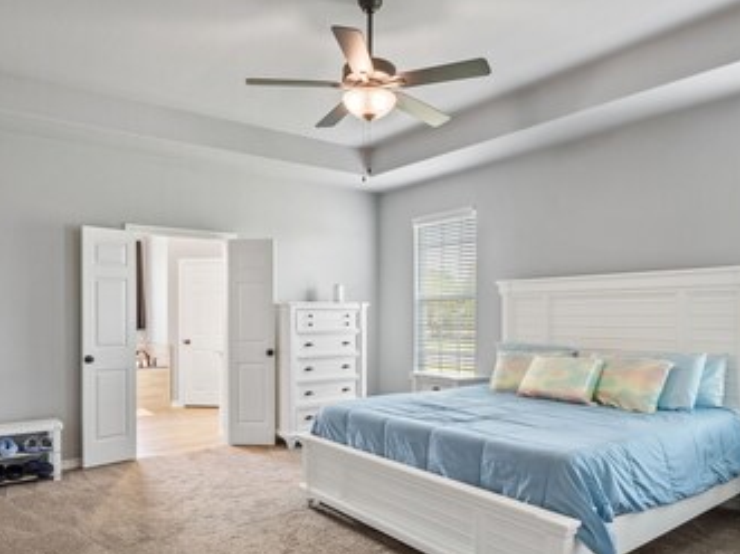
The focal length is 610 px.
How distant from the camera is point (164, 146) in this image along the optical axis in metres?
5.16

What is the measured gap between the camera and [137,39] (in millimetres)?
3812

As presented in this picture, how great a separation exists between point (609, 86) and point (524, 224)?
1.49 m

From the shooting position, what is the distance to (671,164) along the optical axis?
4.28m

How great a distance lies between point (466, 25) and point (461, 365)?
10.7ft

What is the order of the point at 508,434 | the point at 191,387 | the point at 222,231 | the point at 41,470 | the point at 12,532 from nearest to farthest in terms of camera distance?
the point at 508,434
the point at 12,532
the point at 41,470
the point at 222,231
the point at 191,387

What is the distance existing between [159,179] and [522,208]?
10.4ft

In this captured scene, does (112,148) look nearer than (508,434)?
No

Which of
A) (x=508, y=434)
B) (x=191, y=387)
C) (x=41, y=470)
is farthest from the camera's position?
(x=191, y=387)

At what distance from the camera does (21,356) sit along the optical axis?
15.5 feet

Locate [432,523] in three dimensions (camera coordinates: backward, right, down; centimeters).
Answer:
(-295, 31, 122)

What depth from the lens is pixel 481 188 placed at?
5735 mm

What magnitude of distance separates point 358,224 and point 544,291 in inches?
99.2

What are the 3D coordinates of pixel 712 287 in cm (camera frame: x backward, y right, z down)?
(-389, 217, 7)

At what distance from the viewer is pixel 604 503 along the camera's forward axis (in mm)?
2437

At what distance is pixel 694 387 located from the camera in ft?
11.9

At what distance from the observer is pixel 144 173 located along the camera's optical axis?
5.40 metres

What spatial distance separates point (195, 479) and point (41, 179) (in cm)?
266

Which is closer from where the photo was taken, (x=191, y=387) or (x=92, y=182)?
(x=92, y=182)

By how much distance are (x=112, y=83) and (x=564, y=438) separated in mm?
3899

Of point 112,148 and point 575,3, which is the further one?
point 112,148

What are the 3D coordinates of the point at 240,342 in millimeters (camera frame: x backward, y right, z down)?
(-5842, -1242, 643)

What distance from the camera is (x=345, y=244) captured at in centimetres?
670
